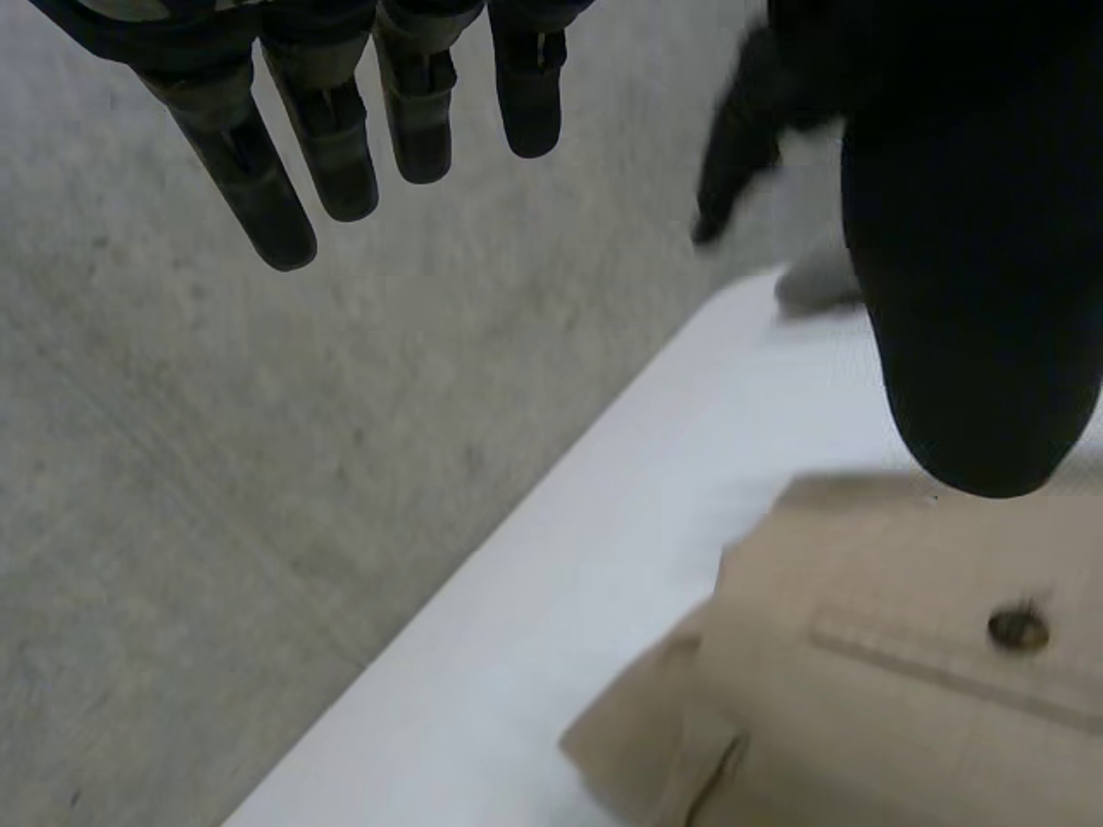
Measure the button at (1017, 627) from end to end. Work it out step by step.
Physical size: about 1.9 cm
Endpoints: (1011, 605), (1025, 652)
Apparent size = sqrt((1025 - 1011)^2 + (652 - 605)^2) = 49 px
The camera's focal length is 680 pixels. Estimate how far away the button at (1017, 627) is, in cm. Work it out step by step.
Depth = focal length * physical size / apparent size = 680 * 1.9 / 49 = 26.4 cm
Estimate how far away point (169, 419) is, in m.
0.565
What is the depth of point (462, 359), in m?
0.717
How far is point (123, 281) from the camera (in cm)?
55.6
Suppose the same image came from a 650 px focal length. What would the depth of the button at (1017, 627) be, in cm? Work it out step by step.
Depth = focal length * physical size / apparent size = 650 * 1.9 / 49 = 25.2 cm
